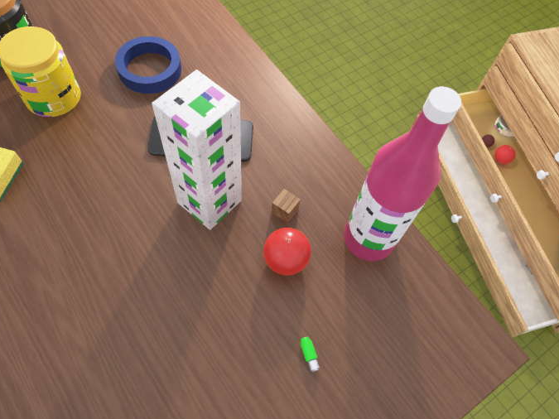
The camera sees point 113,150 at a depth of 0.746 m.
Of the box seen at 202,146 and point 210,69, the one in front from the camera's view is the box seen at 202,146.
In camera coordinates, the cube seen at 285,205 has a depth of 0.687 m.
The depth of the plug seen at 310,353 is 0.606 m.
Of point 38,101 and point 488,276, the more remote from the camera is point 488,276.
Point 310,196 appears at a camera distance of 0.730 m.
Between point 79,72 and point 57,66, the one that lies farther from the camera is point 79,72.
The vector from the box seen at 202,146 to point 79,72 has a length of 0.414 m.
